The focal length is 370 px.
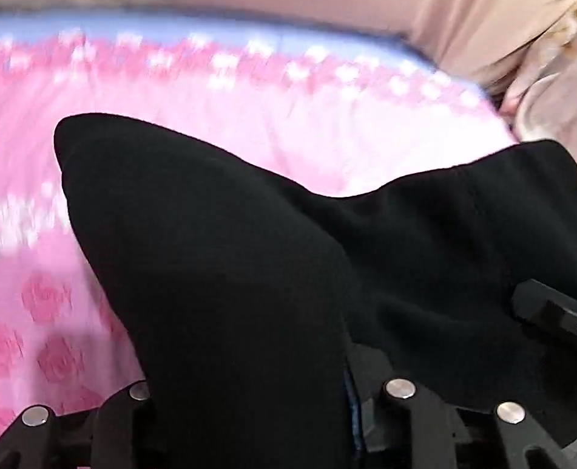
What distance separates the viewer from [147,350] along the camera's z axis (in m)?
0.083

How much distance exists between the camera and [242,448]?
0.216 ft

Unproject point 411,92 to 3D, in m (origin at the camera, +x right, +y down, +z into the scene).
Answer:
(0.217, -0.246, 0.591)

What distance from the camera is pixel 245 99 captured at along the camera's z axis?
424 millimetres

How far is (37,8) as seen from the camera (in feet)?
1.351

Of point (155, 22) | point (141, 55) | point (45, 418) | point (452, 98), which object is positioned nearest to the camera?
point (45, 418)

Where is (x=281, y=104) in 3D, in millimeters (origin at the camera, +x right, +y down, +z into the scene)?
(-7, -160, 439)

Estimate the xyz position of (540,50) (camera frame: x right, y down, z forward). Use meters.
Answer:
(0.557, -0.392, 0.603)

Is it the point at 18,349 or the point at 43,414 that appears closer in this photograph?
the point at 43,414

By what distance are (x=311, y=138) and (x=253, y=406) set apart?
0.371 m

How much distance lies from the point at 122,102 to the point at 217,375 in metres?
0.368

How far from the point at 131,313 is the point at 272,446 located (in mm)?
50

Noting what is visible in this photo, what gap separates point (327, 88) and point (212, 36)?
19.5cm

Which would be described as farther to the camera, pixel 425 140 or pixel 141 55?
pixel 425 140

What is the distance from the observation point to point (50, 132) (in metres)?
0.299

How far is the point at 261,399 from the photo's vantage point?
0.238 ft

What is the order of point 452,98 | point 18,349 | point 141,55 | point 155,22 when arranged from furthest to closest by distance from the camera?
point 452,98, point 155,22, point 141,55, point 18,349

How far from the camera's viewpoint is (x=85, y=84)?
356mm

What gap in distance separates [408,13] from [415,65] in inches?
4.90

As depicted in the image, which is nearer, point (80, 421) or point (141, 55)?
point (80, 421)

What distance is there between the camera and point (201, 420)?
69 millimetres

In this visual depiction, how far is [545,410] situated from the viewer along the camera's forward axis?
5.16 inches

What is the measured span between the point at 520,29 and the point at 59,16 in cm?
85.9
